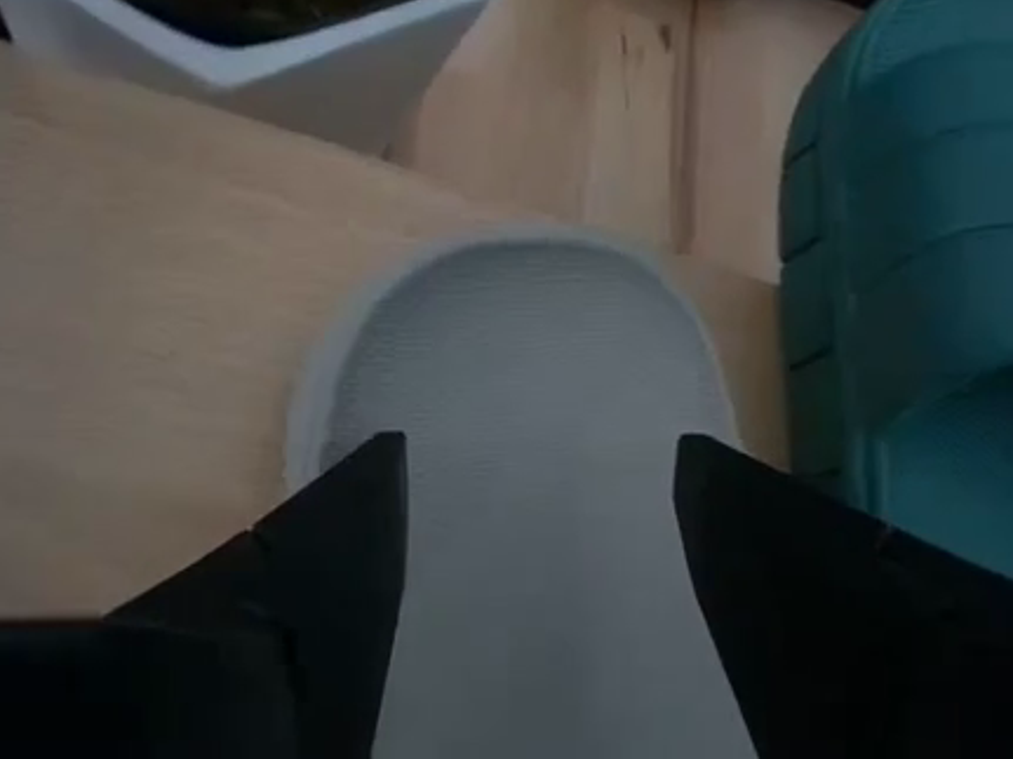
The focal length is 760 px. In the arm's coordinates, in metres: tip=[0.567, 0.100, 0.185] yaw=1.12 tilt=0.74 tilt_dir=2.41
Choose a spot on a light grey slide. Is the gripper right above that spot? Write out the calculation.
Light grey slide: at (530, 417)
Where the gripper would land: (489, 505)
Offset right in the image ≈ 0.006 m
Offset up in the image ≈ 0.016 m
Image right, in the arm's axes = (cos(yaw), sin(yaw)) = (cos(1.12), sin(1.12)) = (0.436, 0.900)
Image up, in the arm's axes = (-sin(yaw), cos(yaw)) = (-0.900, 0.436)
Move = offset right × image right + offset up × image up = 0.006 × (0.436, 0.900) + 0.016 × (-0.900, 0.436) = (-0.012, 0.012) m
Goal = tip + move = (0.567, 0.100) + (-0.012, 0.012) = (0.555, 0.112) m
Length of the move = √((-0.012)² + 0.012²) = 0.017 m
Lined up (within 0.02 m)? 0.017 < 0.02, so yes
